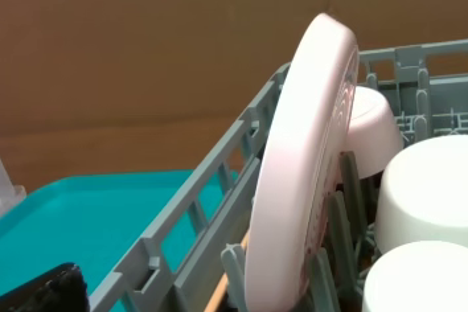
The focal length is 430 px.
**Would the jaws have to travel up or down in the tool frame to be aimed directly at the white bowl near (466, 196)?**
Down

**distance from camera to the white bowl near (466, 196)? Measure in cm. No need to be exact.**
Around 25 centimeters

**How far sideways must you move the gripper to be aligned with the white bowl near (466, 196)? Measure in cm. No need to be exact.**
10 centimeters to the right

